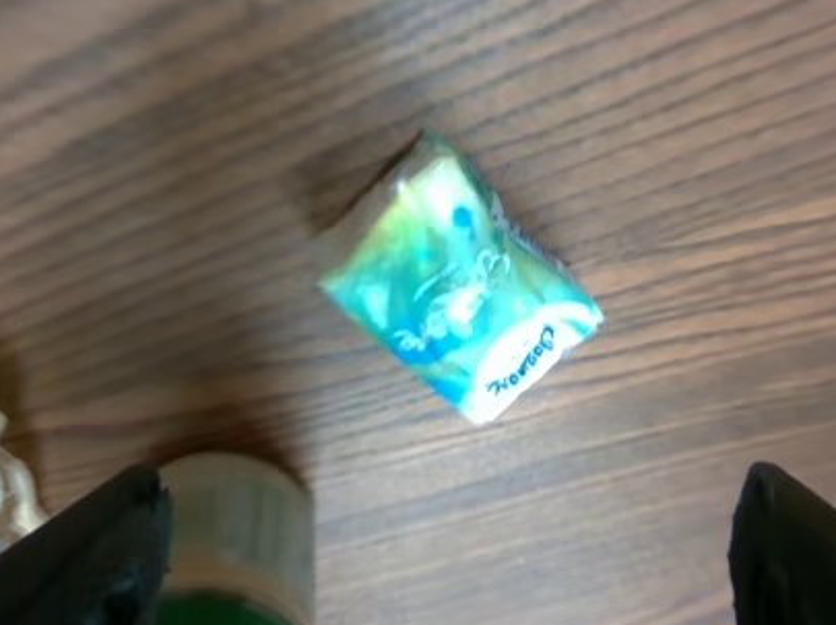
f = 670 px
To grasp the teal packet, what opening width is needed in metres? About 0.047 meters
How long does the teal packet measure from end to end in metres? About 0.073 meters
